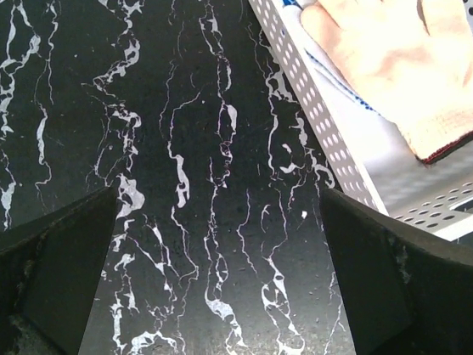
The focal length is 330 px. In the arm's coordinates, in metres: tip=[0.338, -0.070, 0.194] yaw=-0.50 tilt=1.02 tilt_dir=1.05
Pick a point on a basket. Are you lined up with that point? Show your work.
Basket: at (445, 200)
Spot straight below the gripper: (215, 201)
Offset right in the picture: about 0.204 m
Offset up in the picture: about 0.001 m
Picture right, in the arm's axes = (cos(yaw), sin(yaw)) = (cos(-0.50), sin(-0.50)) = (0.878, -0.479)
Picture up, in the arm's axes = (-sin(yaw), cos(yaw)) = (0.479, 0.878)
Move = offset right * picture right + offset up * picture up = 0.204 * (0.878, -0.479) + 0.001 * (0.479, 0.878) = (0.180, -0.097) m
Goal = tip + move = (0.338, -0.070) + (0.180, -0.097) = (0.518, -0.167) m
Length of the move = sqrt(0.180^2 + (-0.097)^2) = 0.204 m
Lined up (within 0.02 m)? 0.204 >= 0.02, so no
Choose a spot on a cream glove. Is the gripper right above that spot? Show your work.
Cream glove: at (411, 66)
Spot straight below the gripper: (215, 201)
Offset right in the picture: about 0.177 m
Offset up in the picture: about 0.121 m
Picture right, in the arm's axes = (cos(yaw), sin(yaw)) = (cos(-0.50), sin(-0.50)) = (0.878, -0.479)
Picture up, in the arm's axes = (-sin(yaw), cos(yaw)) = (0.479, 0.878)
Move = offset right * picture right + offset up * picture up = 0.177 * (0.878, -0.479) + 0.121 * (0.479, 0.878) = (0.213, 0.021) m
Goal = tip + move = (0.338, -0.070) + (0.213, 0.021) = (0.551, -0.049) m
Length of the move = sqrt(0.213^2 + 0.021^2) = 0.214 m
Lined up (within 0.02 m)? 0.214 >= 0.02, so no
